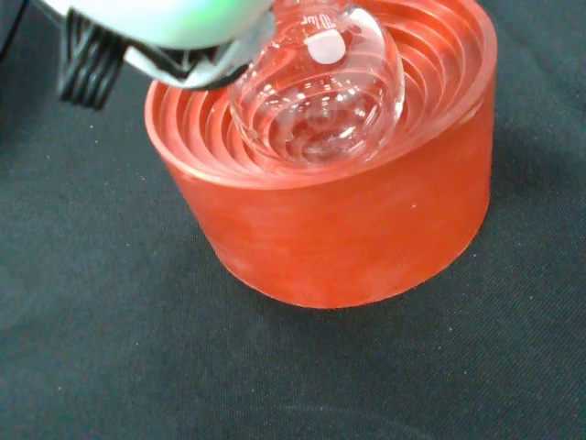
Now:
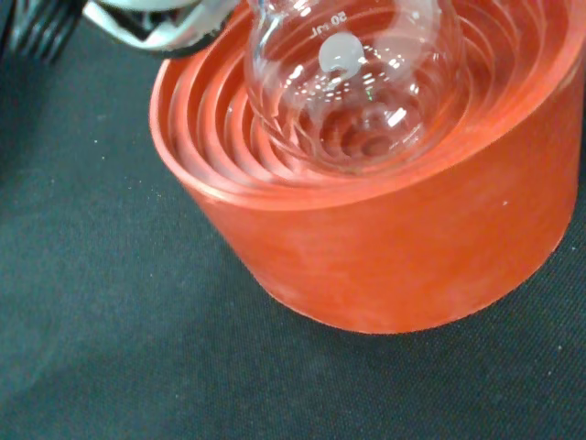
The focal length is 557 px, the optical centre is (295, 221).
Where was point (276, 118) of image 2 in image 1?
[251, 123]
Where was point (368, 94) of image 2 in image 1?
[324, 112]
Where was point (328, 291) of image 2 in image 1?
[273, 264]
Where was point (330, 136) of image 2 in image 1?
[293, 141]
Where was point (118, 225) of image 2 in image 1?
[103, 200]
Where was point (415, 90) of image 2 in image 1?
[362, 112]
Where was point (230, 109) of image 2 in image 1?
[213, 110]
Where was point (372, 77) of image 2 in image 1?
[329, 100]
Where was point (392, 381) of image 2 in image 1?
[316, 344]
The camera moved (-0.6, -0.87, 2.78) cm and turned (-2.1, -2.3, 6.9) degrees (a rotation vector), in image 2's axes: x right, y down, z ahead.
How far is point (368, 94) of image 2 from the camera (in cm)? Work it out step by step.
Match in image 1: (324, 112)
Lens distortion: small
With the camera's turn undone = (324, 112) rotated by (2.1, 2.3, -6.9) degrees = (332, 86)
Disparity in x = 332 - 368 = -36 px
Pixels from centre = 332 - 295 = 37 px
Depth = (focal length * move right - pixels from centre * move ahead) / disparity = (557 * (-0.6) - 37 * 2.78) / (-36) = (-334.2 - 102.86) / (-36) = -437.06 / (-36) = 12.1 cm
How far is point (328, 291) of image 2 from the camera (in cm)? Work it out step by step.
Match in image 1: (273, 264)
Lens distortion: small
With the camera's turn undone = (273, 264) rotated by (2.1, 2.3, -6.9) degrees = (299, 245)
Disparity in y = 245 - 291 = -46 px
Pixels from centre = 245 - 221 = 24 px
Depth = (focal length * move down - pixels from centre * move ahead) / disparity = (557 * (-0.87) - 24 * 2.78) / (-46) = (-484.59 - 66.72) / (-46) = -551.31 / (-46) = 12.0 cm
